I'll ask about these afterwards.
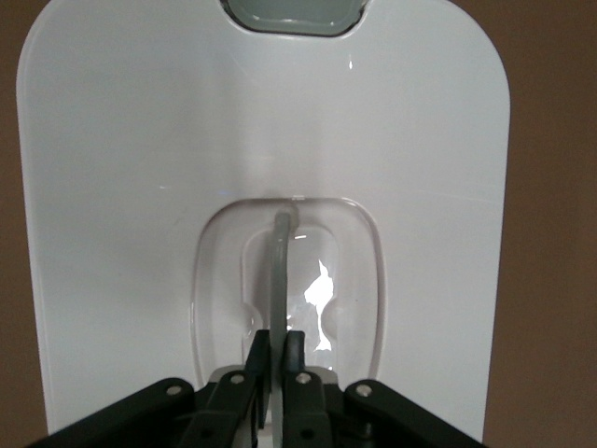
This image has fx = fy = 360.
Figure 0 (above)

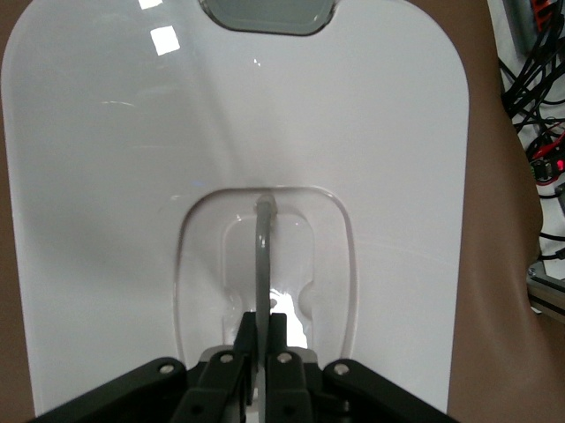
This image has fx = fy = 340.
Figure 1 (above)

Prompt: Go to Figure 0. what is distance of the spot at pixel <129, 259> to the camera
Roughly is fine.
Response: 166mm

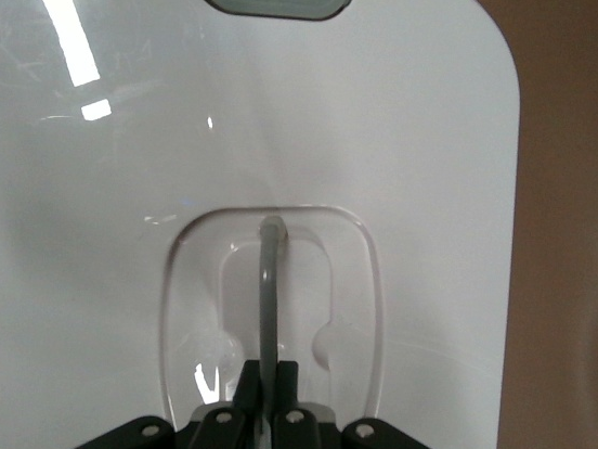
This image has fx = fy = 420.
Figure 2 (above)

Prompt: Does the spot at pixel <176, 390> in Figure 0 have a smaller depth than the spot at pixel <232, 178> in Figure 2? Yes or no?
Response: yes

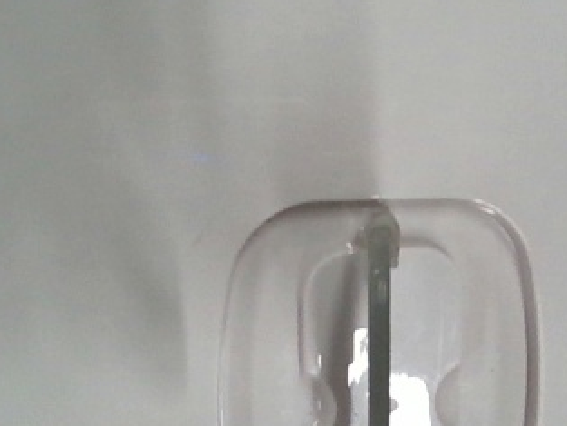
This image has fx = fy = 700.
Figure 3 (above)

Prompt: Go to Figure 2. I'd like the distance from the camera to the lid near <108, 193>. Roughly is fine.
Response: 186mm

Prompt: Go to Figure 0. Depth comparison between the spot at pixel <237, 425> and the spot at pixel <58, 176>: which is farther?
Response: the spot at pixel <58, 176>

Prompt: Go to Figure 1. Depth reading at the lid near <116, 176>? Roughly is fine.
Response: 184mm

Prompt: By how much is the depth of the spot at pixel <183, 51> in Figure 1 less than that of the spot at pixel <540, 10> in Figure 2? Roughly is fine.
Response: 213mm

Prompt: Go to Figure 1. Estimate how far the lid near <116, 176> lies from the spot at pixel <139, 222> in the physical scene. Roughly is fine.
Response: 28mm

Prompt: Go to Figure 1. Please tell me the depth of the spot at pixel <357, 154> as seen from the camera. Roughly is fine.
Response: 205mm

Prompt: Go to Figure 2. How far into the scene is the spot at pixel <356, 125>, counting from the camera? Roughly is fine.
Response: 203mm

